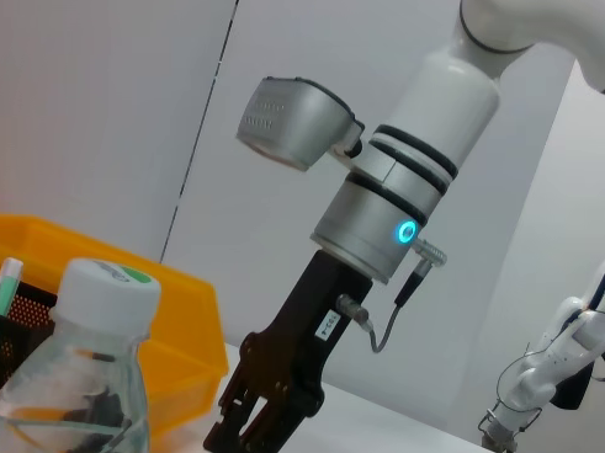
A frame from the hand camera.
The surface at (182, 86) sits 86.0 cm from the camera.
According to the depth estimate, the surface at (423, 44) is 86.3 cm from the camera.
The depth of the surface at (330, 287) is 49.2 cm.
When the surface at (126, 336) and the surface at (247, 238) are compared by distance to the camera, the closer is the surface at (126, 336).
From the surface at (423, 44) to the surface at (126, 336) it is 69.7 cm.
